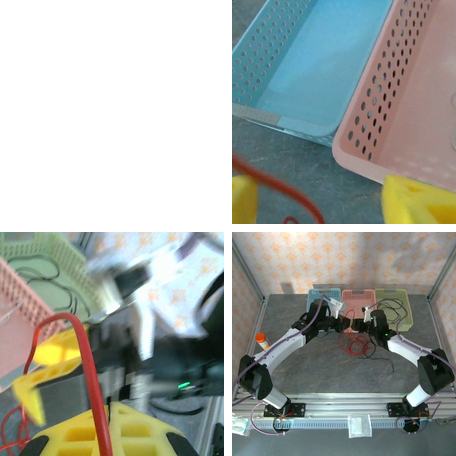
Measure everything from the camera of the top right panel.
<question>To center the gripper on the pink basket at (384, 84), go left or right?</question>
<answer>right</answer>
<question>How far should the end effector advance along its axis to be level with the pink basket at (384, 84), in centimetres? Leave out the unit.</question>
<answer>17.0</answer>
